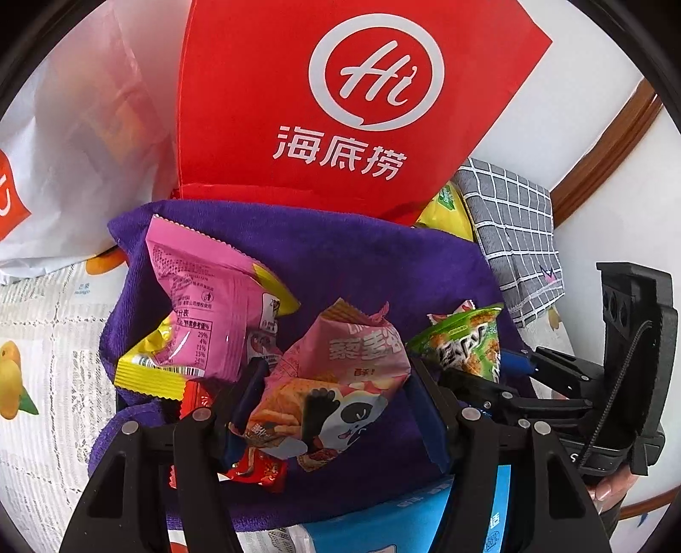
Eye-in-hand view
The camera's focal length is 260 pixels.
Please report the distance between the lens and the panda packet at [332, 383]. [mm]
90
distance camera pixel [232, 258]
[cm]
13.5
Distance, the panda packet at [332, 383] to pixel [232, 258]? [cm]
8.8
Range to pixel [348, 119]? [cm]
13.7
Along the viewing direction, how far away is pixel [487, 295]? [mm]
250
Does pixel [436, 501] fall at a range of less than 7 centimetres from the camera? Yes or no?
no
